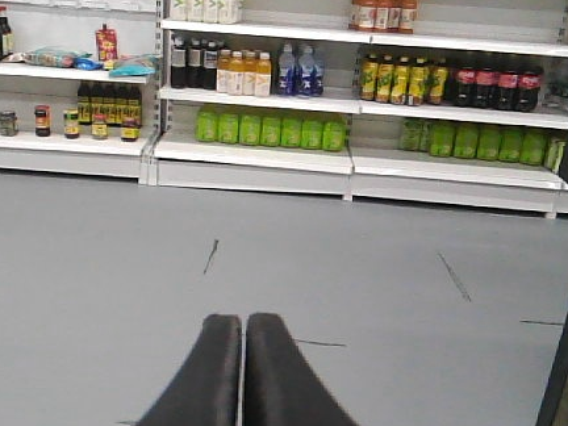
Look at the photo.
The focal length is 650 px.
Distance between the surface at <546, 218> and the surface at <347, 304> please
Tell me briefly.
It comes to 1.34 m.
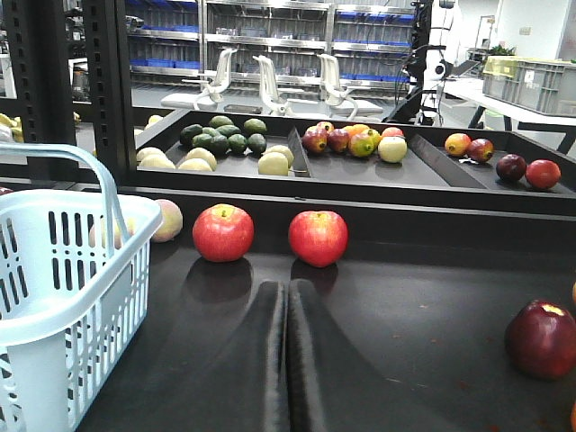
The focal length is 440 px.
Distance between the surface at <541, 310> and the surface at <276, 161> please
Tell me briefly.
It comes to 0.67 m.
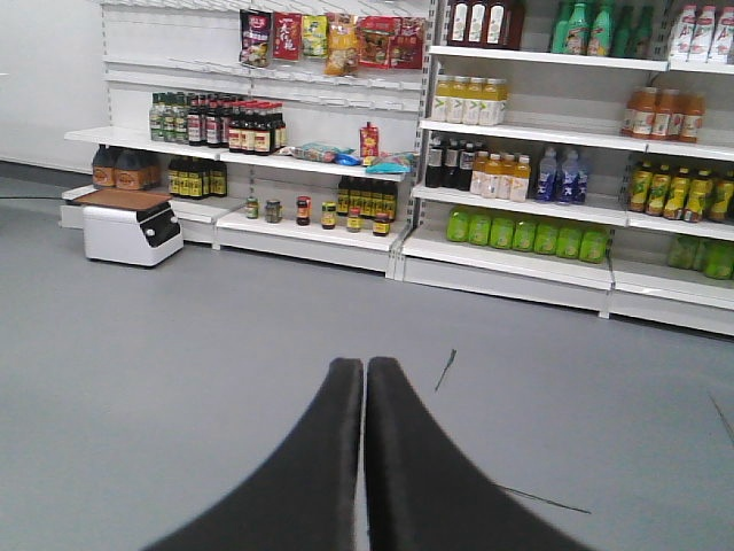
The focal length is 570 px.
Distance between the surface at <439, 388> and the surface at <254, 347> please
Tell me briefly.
It comes to 0.66 m.
